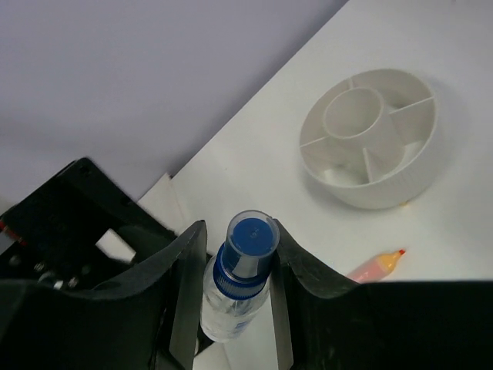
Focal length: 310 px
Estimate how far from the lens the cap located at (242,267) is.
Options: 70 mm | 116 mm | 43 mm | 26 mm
116 mm
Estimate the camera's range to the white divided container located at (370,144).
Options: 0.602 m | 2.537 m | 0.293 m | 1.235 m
0.293 m
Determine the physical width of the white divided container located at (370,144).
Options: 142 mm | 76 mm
142 mm
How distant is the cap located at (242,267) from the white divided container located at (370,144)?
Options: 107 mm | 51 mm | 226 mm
226 mm
